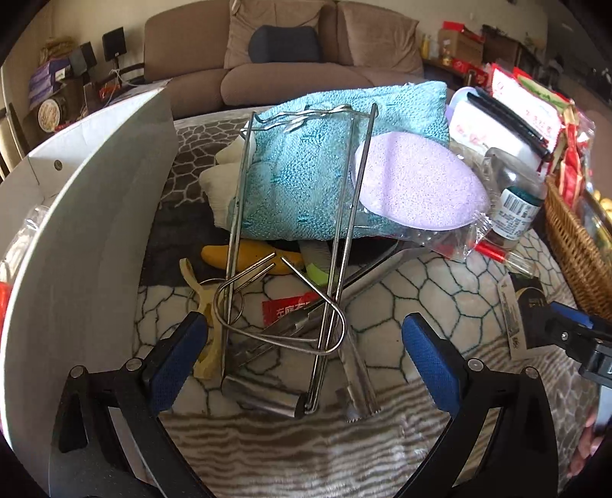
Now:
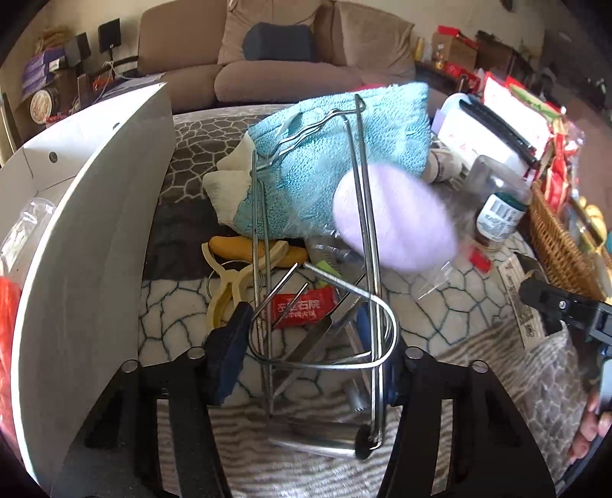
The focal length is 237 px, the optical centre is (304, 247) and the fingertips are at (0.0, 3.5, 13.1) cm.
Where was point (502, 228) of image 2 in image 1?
[516, 225]
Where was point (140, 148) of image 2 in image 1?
[136, 153]
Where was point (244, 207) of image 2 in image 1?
[234, 204]
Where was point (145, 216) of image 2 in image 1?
[144, 221]
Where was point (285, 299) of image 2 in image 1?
[283, 304]
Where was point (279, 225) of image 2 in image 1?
[272, 226]
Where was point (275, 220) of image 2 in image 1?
[268, 220]
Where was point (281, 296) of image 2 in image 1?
[276, 302]
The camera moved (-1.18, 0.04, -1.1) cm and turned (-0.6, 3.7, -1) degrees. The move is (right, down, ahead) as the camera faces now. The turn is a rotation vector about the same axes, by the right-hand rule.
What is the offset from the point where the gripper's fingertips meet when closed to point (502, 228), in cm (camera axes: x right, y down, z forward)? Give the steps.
Match in image 1: (516, 225)
Lens distortion: too large to triangulate
Depth by eye ≈ 18.5 cm
Right of the camera ≈ 21.0 cm
Down from the camera ≈ -2.0 cm
Offset = (right, down, depth) - fingertips = (21.0, -2.0, 18.5) - (0.0, 3.5, 13.1) = (21.0, -5.5, 5.4) cm
If I closed now, would that point be between the fingertips? no
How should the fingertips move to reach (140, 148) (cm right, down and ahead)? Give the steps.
Match in image 1: (136, 153)
Lens distortion: too large to triangulate
Depth by eye ≈ 15.4 cm
Right of the camera ≈ -14.1 cm
Down from the camera ≈ -8.5 cm
Offset = (right, down, depth) - fingertips = (-14.1, -8.5, 15.4) - (0.0, 3.5, 13.1) = (-14.1, -12.0, 2.3) cm
If I closed now, would that point be between the fingertips? no
